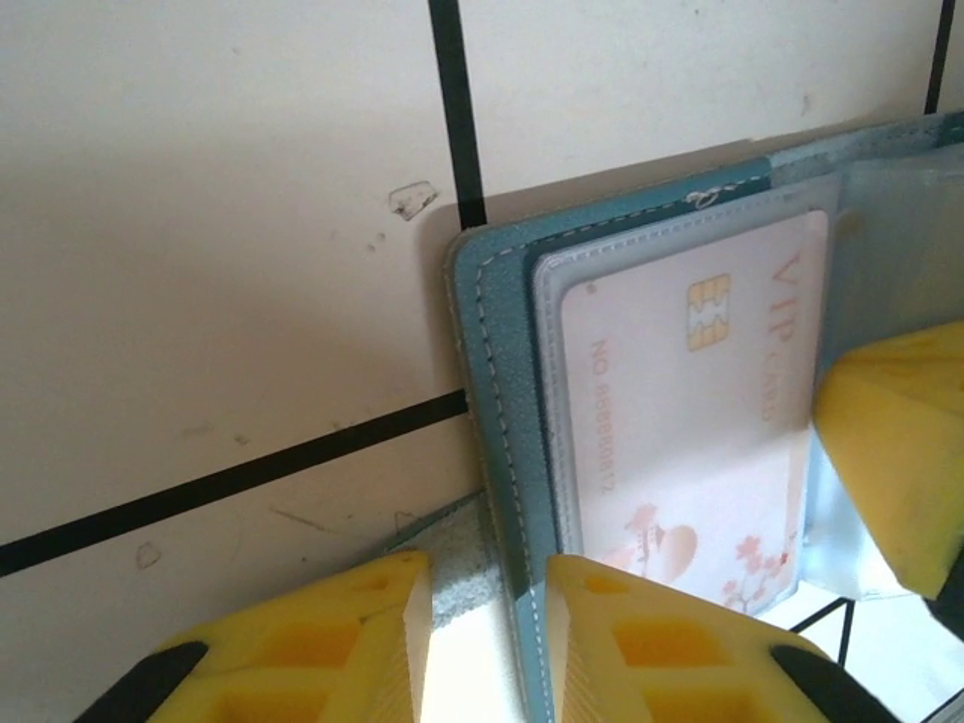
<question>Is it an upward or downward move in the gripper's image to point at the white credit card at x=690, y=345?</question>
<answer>up</answer>
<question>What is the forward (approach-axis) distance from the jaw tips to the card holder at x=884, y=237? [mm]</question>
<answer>42 mm</answer>
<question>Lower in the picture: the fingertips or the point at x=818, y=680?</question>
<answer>the point at x=818, y=680</answer>
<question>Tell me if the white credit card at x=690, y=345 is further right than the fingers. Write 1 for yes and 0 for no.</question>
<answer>1</answer>
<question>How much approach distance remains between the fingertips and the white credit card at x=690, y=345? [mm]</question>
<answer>21 mm</answer>
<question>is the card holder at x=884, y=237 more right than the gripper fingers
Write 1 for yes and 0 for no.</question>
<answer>1</answer>
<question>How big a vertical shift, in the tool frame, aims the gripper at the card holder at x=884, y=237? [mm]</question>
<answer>up by 44 mm</answer>
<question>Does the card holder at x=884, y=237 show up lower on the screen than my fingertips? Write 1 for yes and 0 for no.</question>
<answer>0</answer>
